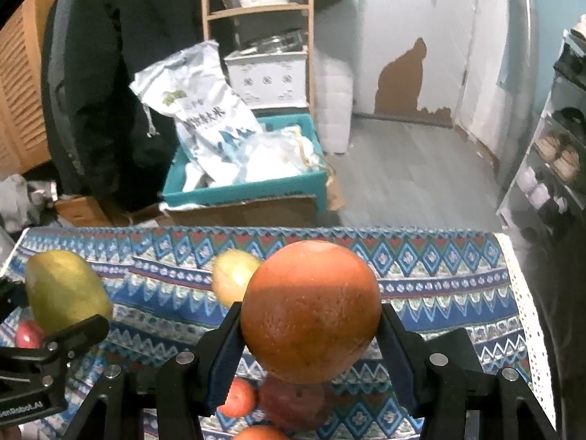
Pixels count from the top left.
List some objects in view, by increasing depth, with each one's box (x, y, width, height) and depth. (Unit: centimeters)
dark red apple: [259, 375, 75, 57], 19.8 cm
teal plastic bin: [162, 113, 165, 100], 51.4 cm
white storage basket: [225, 47, 83, 62], 59.7 cm

